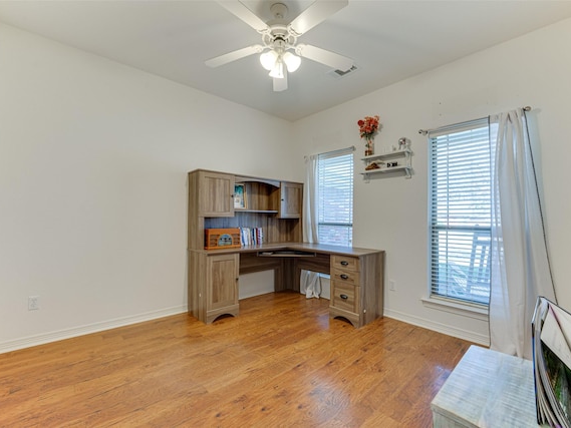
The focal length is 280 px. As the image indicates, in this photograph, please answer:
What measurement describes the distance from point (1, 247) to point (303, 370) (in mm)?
2765

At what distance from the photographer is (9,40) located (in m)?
2.53

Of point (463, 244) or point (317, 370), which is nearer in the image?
point (317, 370)

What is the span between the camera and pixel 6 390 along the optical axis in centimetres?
196

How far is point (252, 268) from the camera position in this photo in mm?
4131

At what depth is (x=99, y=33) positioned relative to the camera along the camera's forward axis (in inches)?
102

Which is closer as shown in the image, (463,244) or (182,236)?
(463,244)

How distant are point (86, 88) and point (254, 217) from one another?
7.98 ft

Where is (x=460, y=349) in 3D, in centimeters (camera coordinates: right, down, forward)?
(160, 124, 250)

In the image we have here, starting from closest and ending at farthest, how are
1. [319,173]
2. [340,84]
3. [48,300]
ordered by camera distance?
[48,300]
[340,84]
[319,173]

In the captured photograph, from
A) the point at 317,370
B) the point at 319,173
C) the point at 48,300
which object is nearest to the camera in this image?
the point at 317,370

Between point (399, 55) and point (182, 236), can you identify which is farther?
point (182, 236)

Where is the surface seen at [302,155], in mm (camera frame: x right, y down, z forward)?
(285, -951, 4556)

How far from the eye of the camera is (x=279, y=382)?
2.02m

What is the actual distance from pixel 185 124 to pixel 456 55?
3.13 meters

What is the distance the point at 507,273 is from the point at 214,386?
2.56 metres

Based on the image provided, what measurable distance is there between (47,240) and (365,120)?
12.0 ft

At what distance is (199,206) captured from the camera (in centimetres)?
335

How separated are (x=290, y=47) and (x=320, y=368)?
255 centimetres

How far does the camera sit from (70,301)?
2.79 metres

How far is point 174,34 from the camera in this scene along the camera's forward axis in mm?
2568

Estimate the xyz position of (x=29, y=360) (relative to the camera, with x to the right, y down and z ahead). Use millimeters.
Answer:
(-2088, 1197, 2353)

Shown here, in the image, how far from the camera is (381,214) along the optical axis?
3.43 meters
